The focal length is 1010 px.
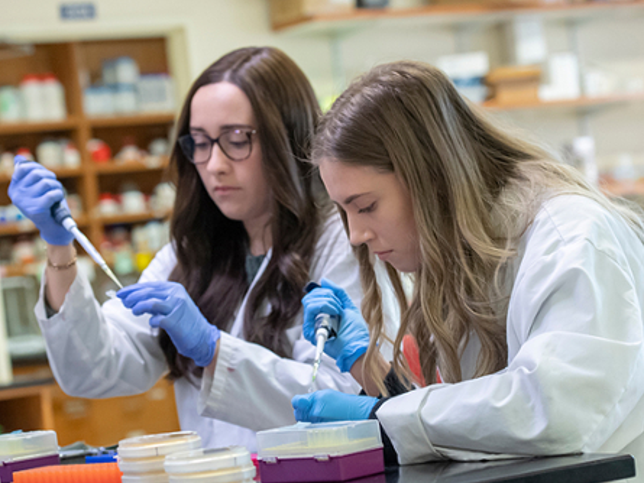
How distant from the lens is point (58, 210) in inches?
64.4

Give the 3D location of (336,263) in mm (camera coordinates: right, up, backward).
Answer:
(25, -39, -1782)

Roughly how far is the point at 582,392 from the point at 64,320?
3.26 feet

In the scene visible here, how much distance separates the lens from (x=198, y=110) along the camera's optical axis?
1.85 metres

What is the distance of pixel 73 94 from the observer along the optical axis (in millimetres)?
5281

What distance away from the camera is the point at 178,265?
6.53 feet

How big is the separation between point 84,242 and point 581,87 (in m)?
4.33

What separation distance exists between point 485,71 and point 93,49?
6.77 feet

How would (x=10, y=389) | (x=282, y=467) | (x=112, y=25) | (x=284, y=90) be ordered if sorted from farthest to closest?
1. (x=112, y=25)
2. (x=10, y=389)
3. (x=284, y=90)
4. (x=282, y=467)

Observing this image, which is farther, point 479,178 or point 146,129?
point 146,129

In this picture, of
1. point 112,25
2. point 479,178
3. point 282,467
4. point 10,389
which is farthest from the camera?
point 112,25

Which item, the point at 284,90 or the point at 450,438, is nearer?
the point at 450,438

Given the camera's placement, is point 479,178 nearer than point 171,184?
Yes

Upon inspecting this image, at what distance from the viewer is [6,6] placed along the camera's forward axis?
4647 mm

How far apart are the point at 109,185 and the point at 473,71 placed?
2047 mm

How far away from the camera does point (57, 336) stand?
176 centimetres

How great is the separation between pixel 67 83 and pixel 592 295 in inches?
182

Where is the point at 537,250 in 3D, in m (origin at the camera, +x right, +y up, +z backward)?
(0.25, -0.01, -1.18)

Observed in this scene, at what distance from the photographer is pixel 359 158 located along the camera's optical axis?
4.27 feet

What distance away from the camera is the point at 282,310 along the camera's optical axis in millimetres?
1798

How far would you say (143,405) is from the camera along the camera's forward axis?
13.8ft

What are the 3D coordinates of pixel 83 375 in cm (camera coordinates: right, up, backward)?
(-43, -24, -182)

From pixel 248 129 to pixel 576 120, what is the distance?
13.8ft
